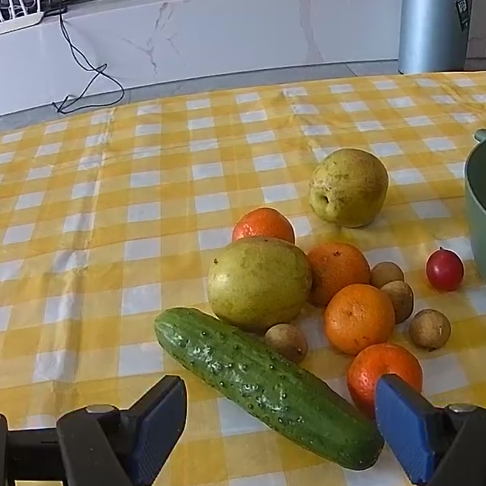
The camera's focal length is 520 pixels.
[request] What width must the gripper clear to close on the cucumber at column 294, row 401?
[A] 2 centimetres
[B] 4 centimetres
[reply] B
